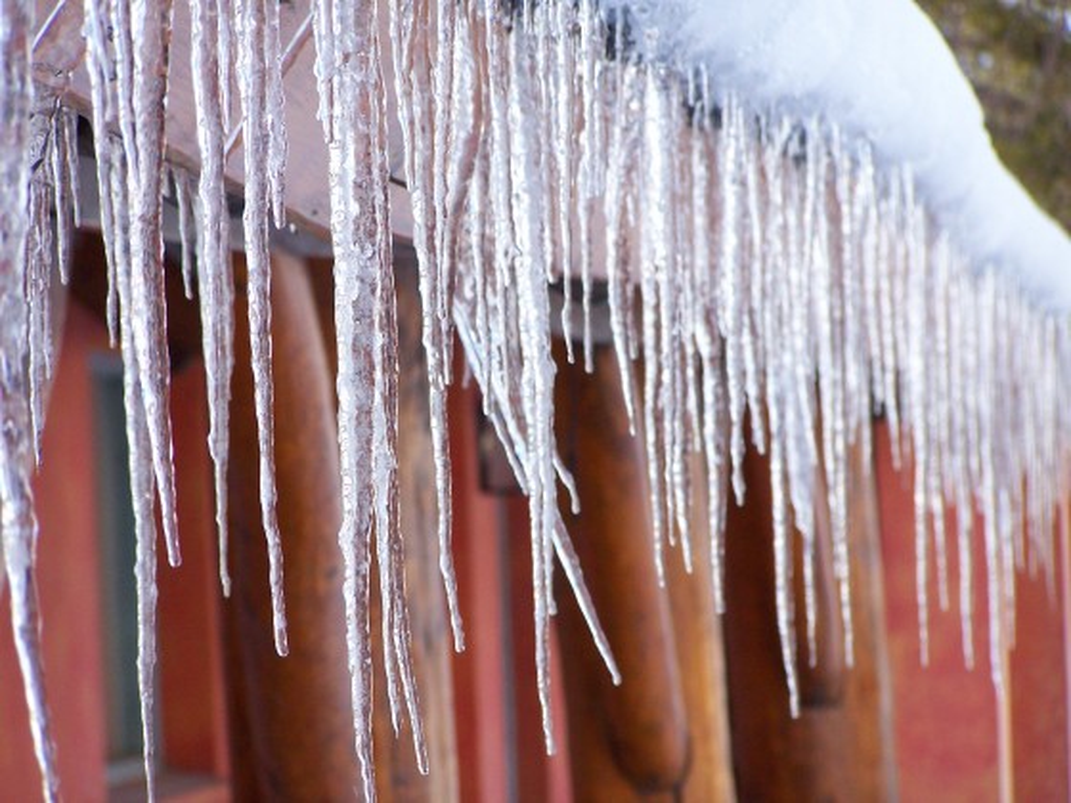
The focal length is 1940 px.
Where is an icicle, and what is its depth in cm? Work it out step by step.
Location: (532, 358)
Edges: (515, 37), (549, 748)
Apparent size = √((549 - 515)² + (748 - 37)²) = 712 px
Real size ≈ 57.9 cm
Depth = focal length × real size / apparent size = 1940 × 57.9 / 712 = 157.8 cm
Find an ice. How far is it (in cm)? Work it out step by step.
Location: (184, 226)
Edges: (180, 169), (190, 299)
Apparent size = √((190 - 180)² + (299 - 169)²) = 130 px
Real size ≈ 12.0 cm
Depth = focal length × real size / apparent size = 1940 × 12.0 / 130 = 179.1 cm
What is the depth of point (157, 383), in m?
1.267
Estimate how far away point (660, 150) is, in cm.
192.6
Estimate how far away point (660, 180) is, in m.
1.943
